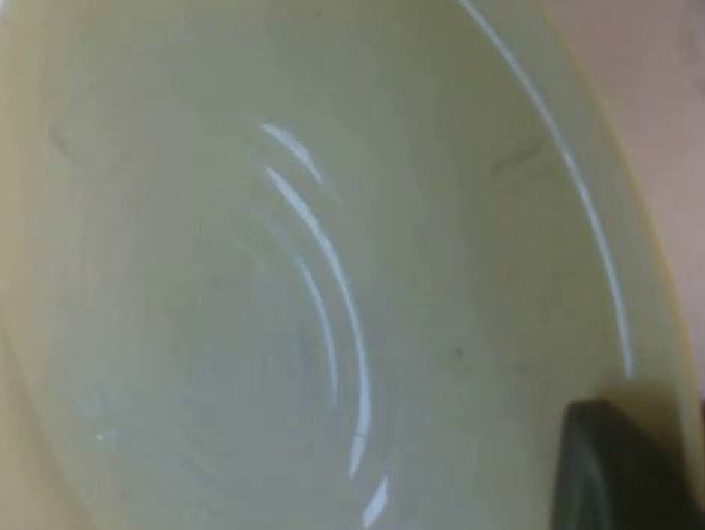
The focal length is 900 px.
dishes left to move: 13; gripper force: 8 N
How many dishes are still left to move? 13 dishes
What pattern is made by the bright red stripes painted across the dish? There are no red stripes; the dish is plain and pale.
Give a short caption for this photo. Close-up of a shiny, pale round dish
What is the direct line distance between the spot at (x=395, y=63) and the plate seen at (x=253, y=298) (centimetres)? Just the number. 5.2
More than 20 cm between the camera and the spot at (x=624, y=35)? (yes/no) No.
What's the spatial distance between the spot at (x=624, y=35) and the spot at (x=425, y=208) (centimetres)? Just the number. 4.2
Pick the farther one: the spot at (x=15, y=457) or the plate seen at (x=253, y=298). spot at (x=15, y=457)
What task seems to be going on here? Possibly picking up or placing a dish
